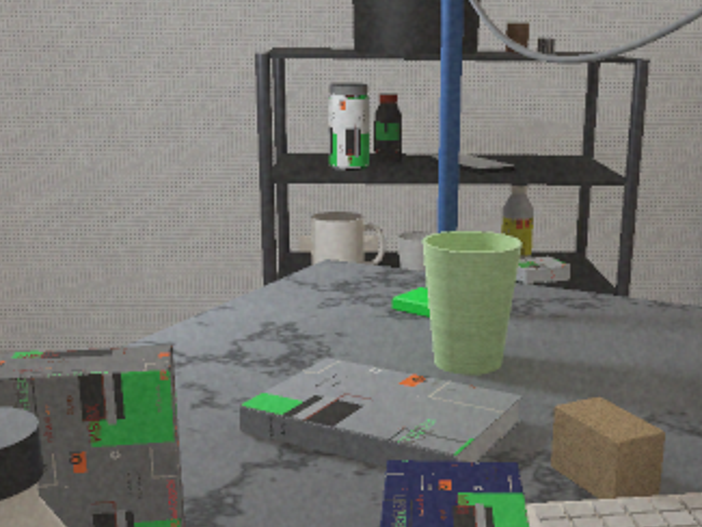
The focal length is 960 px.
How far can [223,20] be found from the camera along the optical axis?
2.722 m

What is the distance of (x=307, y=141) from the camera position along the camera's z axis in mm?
2798

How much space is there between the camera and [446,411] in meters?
0.710

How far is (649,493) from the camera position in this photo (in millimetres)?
612

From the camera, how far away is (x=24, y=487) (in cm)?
23.5

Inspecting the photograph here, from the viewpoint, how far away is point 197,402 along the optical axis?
0.788 metres

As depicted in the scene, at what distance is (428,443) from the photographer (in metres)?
0.654

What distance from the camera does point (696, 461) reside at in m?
0.668

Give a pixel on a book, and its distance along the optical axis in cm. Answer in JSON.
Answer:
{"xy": [381, 415], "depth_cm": 70.3}

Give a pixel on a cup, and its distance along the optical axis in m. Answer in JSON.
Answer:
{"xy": [469, 296], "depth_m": 0.819}
